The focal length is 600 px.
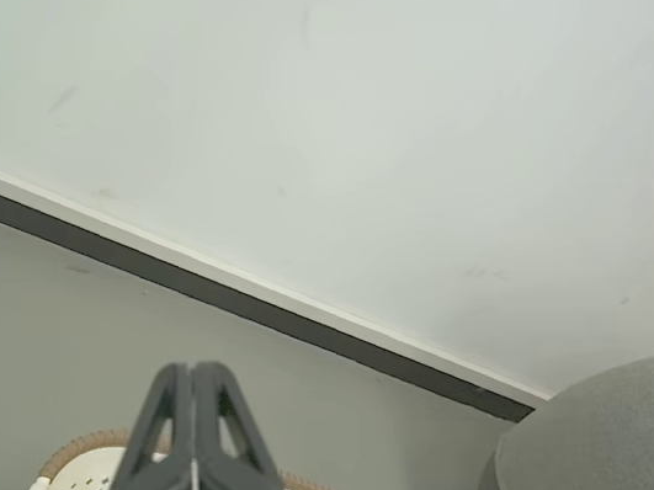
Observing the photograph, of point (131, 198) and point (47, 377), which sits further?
point (131, 198)

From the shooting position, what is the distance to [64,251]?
2.465ft

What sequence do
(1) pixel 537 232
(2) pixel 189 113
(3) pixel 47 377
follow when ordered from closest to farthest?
(3) pixel 47 377 → (2) pixel 189 113 → (1) pixel 537 232

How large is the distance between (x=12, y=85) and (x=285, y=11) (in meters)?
0.305

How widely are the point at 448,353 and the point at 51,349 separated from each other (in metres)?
0.575

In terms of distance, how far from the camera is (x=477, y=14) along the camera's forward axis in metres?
0.671

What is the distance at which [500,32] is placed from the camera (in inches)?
26.98

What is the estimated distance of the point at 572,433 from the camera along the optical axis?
65.9cm

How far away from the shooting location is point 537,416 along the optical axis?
0.721m

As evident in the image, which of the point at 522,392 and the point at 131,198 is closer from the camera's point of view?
the point at 131,198

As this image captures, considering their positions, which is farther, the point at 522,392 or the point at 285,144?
the point at 522,392

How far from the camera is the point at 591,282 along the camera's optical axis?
0.881 m

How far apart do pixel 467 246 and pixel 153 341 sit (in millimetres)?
415

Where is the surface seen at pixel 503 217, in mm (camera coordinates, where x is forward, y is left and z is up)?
(808, -207, 29)

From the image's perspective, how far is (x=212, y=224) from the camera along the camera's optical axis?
767mm

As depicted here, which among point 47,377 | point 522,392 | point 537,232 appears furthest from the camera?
point 522,392

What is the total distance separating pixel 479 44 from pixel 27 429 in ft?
1.966

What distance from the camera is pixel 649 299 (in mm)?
904

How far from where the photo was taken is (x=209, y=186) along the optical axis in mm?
737

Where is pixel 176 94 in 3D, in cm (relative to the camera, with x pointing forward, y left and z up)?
(67.2, 16.5, 16.7)

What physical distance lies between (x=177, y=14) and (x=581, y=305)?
0.645 meters

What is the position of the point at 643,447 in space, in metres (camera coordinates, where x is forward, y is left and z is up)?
(0.593, -0.282, -0.185)

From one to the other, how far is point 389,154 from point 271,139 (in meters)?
0.136
